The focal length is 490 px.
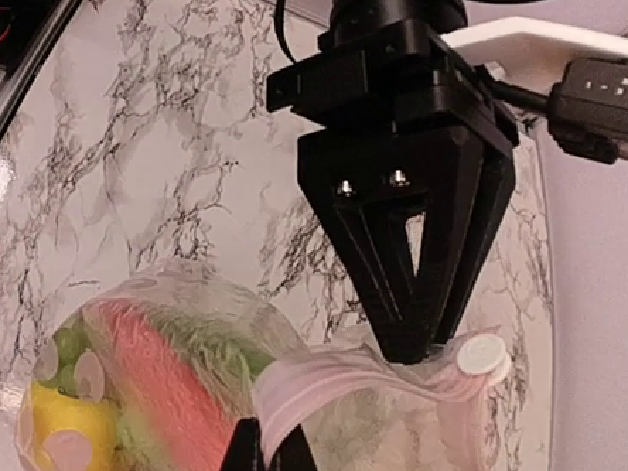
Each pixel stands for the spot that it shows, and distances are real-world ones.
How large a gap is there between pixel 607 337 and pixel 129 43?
0.691 m

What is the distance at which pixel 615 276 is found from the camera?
1.899 ft

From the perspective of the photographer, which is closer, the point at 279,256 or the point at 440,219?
the point at 440,219

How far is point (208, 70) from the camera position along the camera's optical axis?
1.661 ft

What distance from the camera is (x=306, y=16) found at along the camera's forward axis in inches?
24.27

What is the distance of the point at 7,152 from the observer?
1.228 ft

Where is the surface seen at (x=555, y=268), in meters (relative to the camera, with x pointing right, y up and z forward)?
(0.367, -0.055, 0.682)

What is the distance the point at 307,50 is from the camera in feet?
1.931

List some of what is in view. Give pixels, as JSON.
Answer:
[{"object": "pink zipper", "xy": [334, 385]}]

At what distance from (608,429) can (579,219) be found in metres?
0.305

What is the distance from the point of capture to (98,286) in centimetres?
38.1

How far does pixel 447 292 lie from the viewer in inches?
6.31

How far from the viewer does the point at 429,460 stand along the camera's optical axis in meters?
0.469

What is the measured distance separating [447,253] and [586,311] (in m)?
0.575

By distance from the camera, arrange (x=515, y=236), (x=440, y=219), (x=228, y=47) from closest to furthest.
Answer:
(x=440, y=219) → (x=228, y=47) → (x=515, y=236)

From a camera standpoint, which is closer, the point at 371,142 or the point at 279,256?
the point at 371,142

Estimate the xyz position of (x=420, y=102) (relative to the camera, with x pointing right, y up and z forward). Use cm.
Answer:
(3.2, 3.9, 13.9)

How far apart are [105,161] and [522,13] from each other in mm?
608
